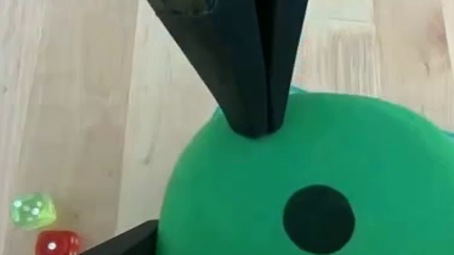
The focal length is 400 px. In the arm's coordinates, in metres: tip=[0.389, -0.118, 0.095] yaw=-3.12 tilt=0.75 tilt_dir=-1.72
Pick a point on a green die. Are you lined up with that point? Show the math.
Green die: at (321, 241)
Going straight down, the gripper lands at: (311, 237)
Error right in the picture ≈ -0.005 m (measured in the arm's xy plane; from this camera angle, the point appears right of the landing spot)
Error up in the picture ≈ -0.007 m
Picture right, in the arm's axes = (cos(yaw), sin(yaw)) = (cos(-3.12), sin(-3.12)) = (-1.000, -0.022)
Picture up, in the arm's axes = (-sin(yaw), cos(yaw)) = (0.022, -1.000)
Move = error right * picture right + error up * picture up = -0.005 * (-1.000, -0.022) + (-0.007) * (0.022, -1.000) = (0.005, 0.007) m
Goal = tip + move = (0.389, -0.118) + (0.005, 0.007) = (0.394, -0.111) m
Length of the move = sqrt(0.005^2 + 0.007^2) = 0.009 m
Lined up (within 0.02 m)? 0.009 < 0.02, so yes
